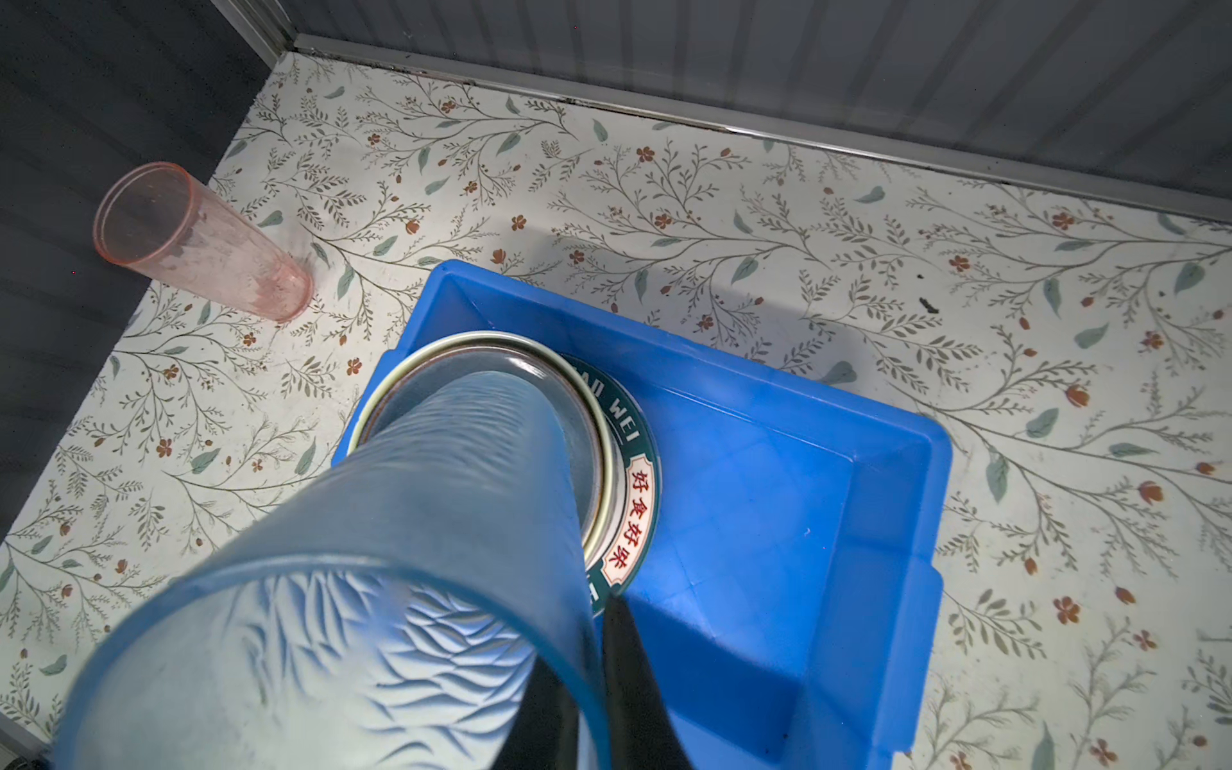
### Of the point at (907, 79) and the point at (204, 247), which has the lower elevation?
The point at (907, 79)

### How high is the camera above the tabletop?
About 37.5 centimeters

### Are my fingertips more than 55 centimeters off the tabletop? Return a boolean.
False

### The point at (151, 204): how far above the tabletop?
About 12.1 centimeters

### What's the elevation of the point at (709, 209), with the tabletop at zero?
About 0.0 centimeters

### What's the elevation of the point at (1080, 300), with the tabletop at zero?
About 0.0 centimeters

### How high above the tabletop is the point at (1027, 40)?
About 8.1 centimeters

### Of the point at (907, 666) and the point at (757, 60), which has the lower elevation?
The point at (757, 60)

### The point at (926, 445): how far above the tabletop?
About 9.3 centimeters

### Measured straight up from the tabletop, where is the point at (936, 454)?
About 9.7 centimeters

